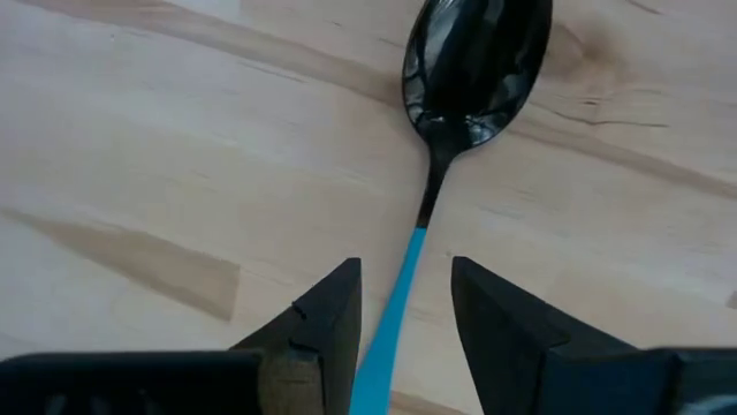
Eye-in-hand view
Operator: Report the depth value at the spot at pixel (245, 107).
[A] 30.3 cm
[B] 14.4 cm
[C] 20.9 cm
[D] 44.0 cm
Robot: [B] 14.4 cm
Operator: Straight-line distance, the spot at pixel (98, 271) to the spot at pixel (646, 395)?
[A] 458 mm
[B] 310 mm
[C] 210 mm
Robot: [C] 210 mm
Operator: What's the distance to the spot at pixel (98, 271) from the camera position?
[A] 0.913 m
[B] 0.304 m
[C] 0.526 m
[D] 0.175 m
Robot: [D] 0.175 m
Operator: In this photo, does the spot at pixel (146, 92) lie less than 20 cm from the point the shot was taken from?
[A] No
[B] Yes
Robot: [B] Yes
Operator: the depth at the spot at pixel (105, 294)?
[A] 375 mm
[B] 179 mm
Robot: [B] 179 mm
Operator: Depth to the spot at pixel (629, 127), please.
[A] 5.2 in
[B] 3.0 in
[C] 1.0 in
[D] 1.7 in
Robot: [A] 5.2 in
